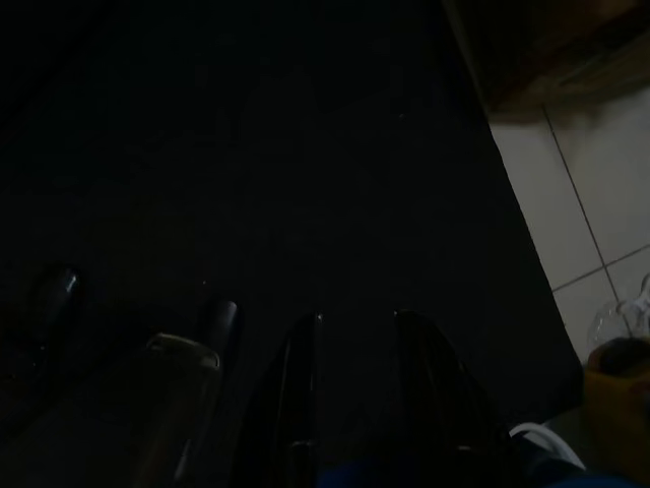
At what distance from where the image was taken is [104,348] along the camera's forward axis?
21.48 inches

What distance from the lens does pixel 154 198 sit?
0.570m

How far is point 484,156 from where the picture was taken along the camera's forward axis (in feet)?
2.238

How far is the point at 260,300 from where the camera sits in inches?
23.15

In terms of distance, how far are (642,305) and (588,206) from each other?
18.8 centimetres

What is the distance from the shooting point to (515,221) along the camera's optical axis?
682 mm

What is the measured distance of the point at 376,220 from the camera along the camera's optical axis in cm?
62.5

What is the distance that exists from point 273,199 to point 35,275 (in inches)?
13.03

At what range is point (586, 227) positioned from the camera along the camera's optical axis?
696 mm

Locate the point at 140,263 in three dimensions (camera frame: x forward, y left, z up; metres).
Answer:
(0.562, 0.252, -0.033)

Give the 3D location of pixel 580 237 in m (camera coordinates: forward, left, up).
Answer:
(0.693, -0.437, 0.004)

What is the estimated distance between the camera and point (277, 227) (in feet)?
1.950

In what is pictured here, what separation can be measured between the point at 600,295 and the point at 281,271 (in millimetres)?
539

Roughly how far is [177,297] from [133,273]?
0.217 feet
